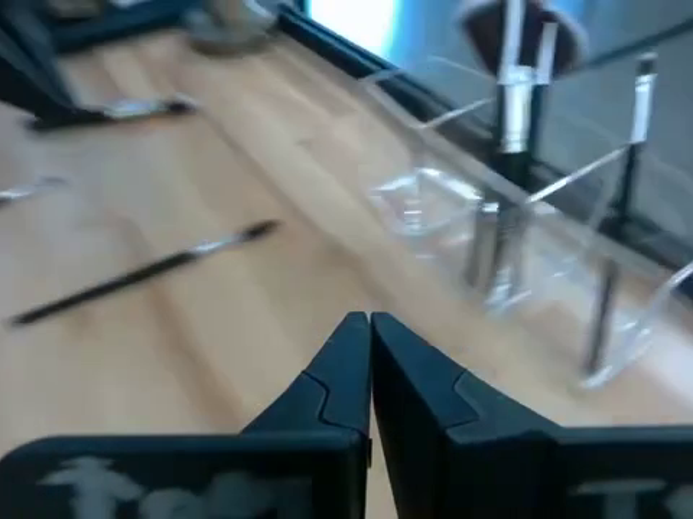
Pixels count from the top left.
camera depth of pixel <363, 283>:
266 mm
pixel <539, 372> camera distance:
226 mm
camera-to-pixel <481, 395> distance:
68 mm
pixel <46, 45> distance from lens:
239 mm
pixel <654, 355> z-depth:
231 mm
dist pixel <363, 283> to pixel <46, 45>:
211 mm
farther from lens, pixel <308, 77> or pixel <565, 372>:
Pixel <308, 77>
